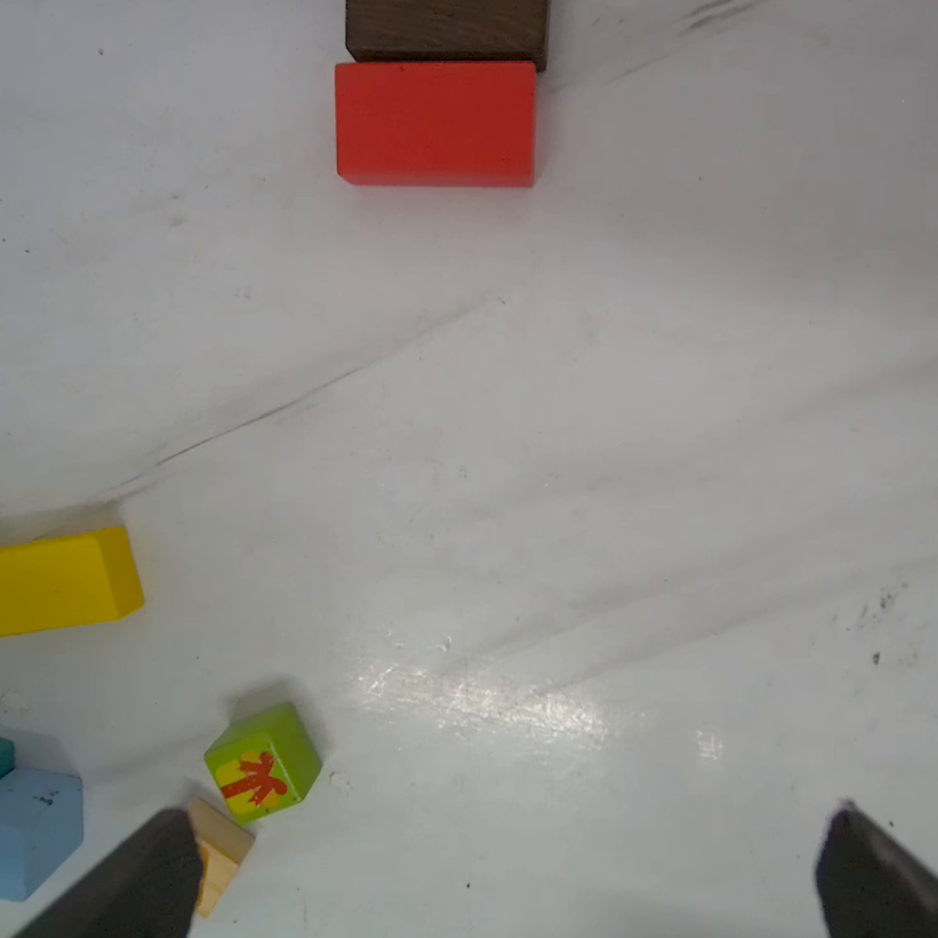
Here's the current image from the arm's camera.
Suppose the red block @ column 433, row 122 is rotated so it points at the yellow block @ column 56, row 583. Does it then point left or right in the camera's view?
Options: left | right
left
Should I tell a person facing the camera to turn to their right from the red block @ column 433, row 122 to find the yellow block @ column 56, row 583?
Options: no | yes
yes
